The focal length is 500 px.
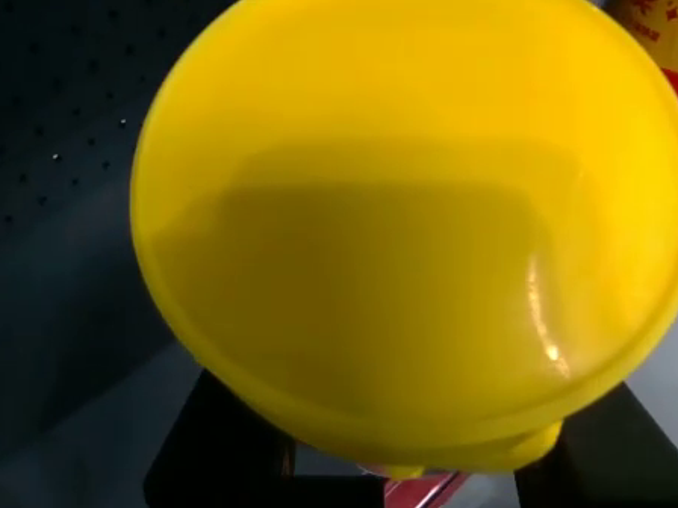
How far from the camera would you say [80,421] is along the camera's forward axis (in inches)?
11.11

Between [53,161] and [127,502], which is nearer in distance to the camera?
[127,502]

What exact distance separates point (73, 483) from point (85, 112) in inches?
9.33

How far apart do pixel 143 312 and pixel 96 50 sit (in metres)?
0.174

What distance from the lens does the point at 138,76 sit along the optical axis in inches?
13.98

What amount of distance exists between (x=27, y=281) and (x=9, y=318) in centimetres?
2.8

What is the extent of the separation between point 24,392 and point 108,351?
49 mm

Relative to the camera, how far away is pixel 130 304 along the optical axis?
0.326m

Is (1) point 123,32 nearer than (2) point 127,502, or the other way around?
(2) point 127,502

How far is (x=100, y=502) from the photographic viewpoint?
0.258 meters

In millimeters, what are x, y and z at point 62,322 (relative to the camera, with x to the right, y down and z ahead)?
(-177, 45, 320)

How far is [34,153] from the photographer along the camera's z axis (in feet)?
1.109

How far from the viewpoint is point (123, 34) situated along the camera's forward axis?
332 millimetres

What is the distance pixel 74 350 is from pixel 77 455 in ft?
0.219

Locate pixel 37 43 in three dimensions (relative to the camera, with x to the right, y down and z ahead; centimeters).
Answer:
(-18.0, -12.7, 30.3)

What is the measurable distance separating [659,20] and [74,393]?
1.113ft

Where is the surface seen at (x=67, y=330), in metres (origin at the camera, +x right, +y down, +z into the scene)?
(-0.172, 0.049, 0.317)

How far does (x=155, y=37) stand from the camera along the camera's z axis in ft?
1.134

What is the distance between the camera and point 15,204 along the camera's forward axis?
0.348m

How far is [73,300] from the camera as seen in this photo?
33.0cm
